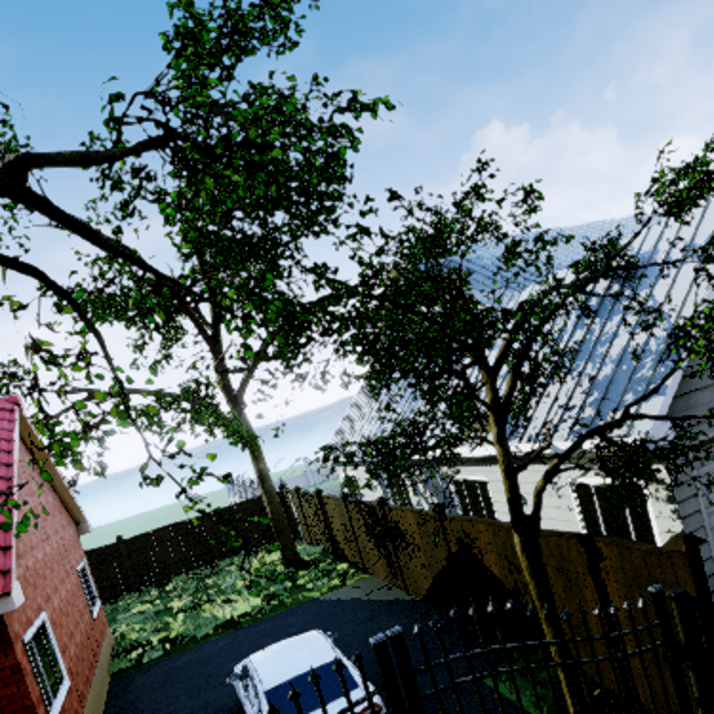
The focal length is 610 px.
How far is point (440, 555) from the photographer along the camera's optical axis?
12198 mm

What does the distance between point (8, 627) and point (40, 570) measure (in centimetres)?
338

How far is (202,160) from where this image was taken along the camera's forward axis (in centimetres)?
737

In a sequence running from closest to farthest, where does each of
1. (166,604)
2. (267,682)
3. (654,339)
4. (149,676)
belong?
(267,682)
(654,339)
(149,676)
(166,604)

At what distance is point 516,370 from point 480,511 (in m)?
7.20

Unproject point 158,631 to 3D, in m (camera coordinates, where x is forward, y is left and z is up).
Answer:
(17.85, 5.70, -8.11)

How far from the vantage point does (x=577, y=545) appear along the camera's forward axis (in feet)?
25.2

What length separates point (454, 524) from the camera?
11247 millimetres

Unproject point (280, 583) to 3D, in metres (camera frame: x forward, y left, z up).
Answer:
(19.65, 2.41, -7.50)

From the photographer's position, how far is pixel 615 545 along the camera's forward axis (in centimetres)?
694

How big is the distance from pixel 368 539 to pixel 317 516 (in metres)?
5.72

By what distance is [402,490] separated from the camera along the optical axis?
1878 cm

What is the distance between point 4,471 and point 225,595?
10.0 metres

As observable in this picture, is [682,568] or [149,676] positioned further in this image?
[149,676]

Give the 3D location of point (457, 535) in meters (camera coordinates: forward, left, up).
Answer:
(11.20, -1.97, -3.47)

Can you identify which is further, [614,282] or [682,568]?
[614,282]

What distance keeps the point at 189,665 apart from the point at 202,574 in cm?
1022

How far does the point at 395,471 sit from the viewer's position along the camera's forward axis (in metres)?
8.80

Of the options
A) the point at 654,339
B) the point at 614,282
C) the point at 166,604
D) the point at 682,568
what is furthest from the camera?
the point at 166,604

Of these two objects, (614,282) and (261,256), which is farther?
(614,282)

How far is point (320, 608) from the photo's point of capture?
15.7 metres

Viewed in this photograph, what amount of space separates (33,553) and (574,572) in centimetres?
995

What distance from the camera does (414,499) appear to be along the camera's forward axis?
17.9 meters
